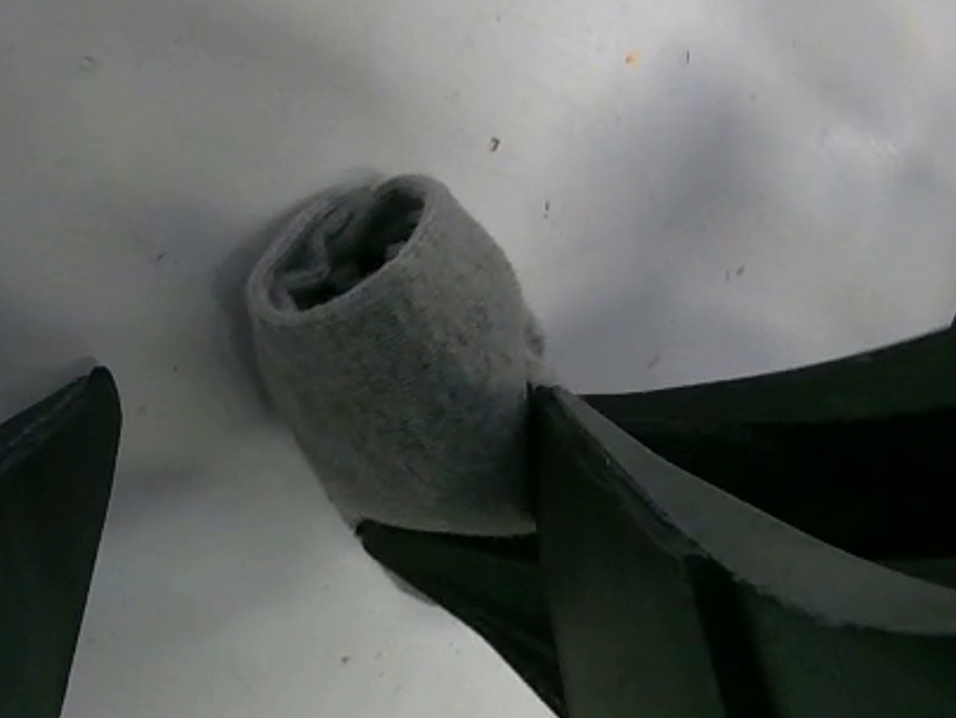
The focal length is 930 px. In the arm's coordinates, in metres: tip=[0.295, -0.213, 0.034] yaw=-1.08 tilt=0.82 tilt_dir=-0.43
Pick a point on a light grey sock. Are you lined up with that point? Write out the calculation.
Light grey sock: pixel (400, 346)
Spot straight below the gripper: (321, 401)
Gap right in the image: about 0.002 m
Gap up in the image: about 0.016 m
Image right, in the arm's axes = (cos(yaw), sin(yaw)) = (cos(-1.08), sin(-1.08)) = (0.471, -0.882)
Image up, in the arm's axes = (-sin(yaw), cos(yaw)) = (0.882, 0.471)
Move = gap right * image right + gap up * image up = 0.002 * (0.471, -0.882) + 0.016 * (0.882, 0.471) = (0.015, 0.006) m
Target = tip + move = (0.295, -0.213) + (0.015, 0.006) = (0.310, -0.207) m
Distance to move = sqrt(0.015^2 + 0.006^2) = 0.016 m
Lined up (within 0.02 m)? 0.016 < 0.02, so yes
